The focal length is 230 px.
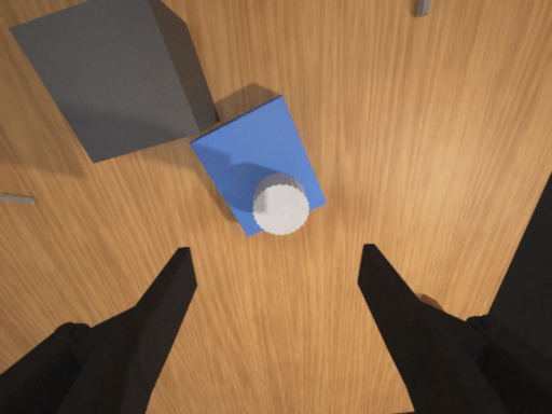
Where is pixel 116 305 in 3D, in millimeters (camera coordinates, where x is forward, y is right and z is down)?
(241, -164, 102)

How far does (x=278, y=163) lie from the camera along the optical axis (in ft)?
0.535

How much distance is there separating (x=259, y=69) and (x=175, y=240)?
0.511 ft

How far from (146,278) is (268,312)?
0.427ft

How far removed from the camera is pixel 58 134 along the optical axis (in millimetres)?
167

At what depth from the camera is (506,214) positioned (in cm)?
21.4

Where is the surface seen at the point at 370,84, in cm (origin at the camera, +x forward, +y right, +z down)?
(16.2, 6.5, -8.5)

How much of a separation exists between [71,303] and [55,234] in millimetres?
84

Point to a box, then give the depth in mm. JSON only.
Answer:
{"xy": [256, 159], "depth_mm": 161}

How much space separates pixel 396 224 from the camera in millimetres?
213

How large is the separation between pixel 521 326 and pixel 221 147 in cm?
250.8

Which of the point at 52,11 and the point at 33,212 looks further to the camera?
the point at 33,212

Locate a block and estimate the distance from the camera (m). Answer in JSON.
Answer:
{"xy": [120, 73], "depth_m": 0.103}

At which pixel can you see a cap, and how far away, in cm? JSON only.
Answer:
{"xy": [280, 204], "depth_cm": 15.1}

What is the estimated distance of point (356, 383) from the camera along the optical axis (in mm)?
324

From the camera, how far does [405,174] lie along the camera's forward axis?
0.192 metres

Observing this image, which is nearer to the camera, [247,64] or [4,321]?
[247,64]

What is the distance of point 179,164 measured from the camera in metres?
0.180

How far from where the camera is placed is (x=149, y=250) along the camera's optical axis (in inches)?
8.42

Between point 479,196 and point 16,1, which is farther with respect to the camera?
point 479,196
